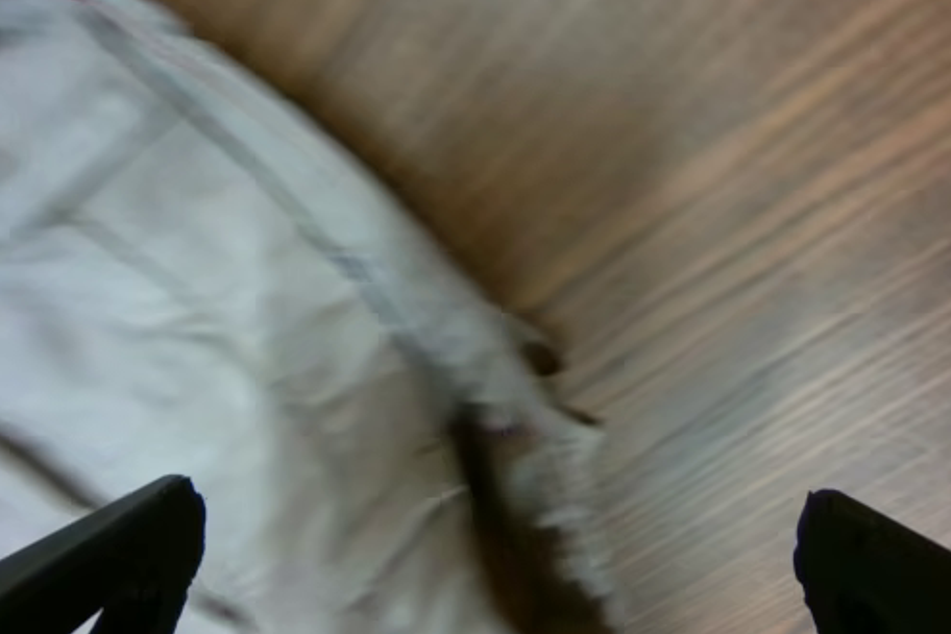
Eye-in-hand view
What distance lies between the beige cloth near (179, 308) and the tips of the gripper? Roughly is fine.
152 mm

